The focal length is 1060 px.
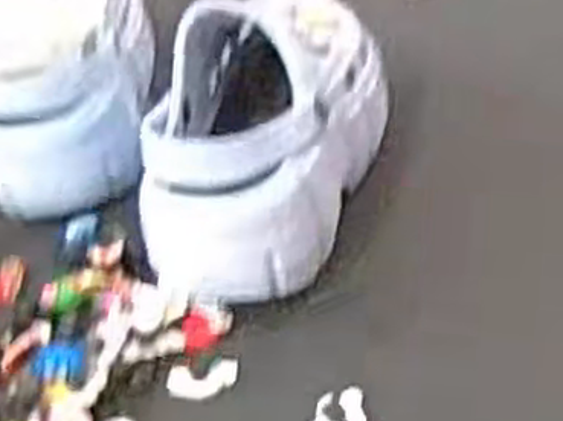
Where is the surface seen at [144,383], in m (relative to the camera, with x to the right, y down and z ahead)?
(-0.067, 0.085, 0.541)

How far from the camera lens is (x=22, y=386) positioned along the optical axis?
1.774ft

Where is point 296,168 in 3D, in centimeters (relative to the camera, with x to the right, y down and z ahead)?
(0.8, -2.2, 54.7)

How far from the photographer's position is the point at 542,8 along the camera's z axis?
89.6 centimetres

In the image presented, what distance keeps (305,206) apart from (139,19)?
31.2 centimetres

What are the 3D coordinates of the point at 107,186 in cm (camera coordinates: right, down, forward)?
(-10.5, -1.5, 66.2)

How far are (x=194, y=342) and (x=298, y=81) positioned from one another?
0.15 metres

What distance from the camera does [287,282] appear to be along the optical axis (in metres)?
0.55

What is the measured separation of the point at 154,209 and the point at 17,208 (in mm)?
135

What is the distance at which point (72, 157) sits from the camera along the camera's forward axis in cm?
65.8

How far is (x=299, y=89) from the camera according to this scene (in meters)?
0.57

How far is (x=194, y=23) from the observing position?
1.959 feet

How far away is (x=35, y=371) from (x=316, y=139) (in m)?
0.18

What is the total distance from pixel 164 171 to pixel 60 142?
0.12 meters

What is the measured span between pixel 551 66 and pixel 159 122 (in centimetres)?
43.7

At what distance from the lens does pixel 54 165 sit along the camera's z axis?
2.164ft

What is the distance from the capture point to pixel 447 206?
0.77 metres

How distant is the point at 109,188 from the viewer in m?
0.66
